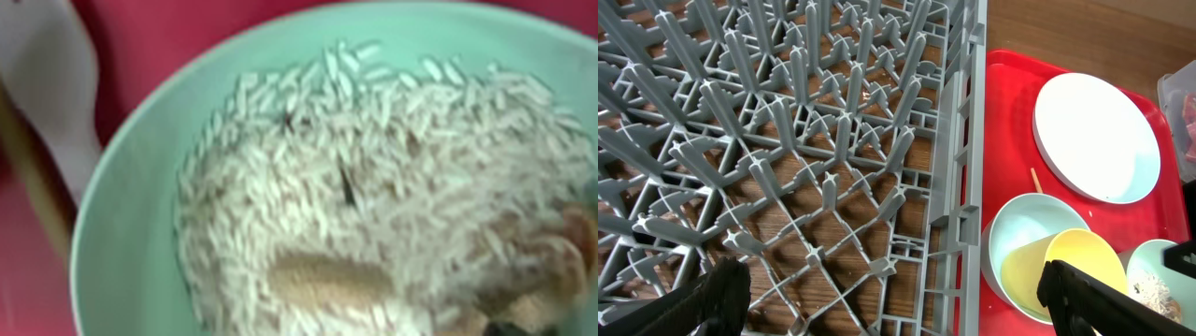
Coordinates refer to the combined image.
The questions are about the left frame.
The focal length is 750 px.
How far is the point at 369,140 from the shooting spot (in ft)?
0.562

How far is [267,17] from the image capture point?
16.8cm

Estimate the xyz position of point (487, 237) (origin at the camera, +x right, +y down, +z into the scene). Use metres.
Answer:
(0.040, 0.015, 0.176)

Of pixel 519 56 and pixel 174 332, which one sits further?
pixel 174 332

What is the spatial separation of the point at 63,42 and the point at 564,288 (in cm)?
12.3

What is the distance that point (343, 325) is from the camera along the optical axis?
181 mm

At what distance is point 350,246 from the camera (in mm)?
176

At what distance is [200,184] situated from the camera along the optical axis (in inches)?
7.04

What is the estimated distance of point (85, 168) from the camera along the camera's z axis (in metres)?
0.177

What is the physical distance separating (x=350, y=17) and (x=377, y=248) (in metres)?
0.052

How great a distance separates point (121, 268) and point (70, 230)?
0.106 ft

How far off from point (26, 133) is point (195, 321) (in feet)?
0.204

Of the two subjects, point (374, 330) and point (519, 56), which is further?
point (374, 330)

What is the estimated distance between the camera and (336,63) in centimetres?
16.6

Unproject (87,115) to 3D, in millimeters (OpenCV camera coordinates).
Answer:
(-50, -12, 173)

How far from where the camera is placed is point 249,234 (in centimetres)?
18.0
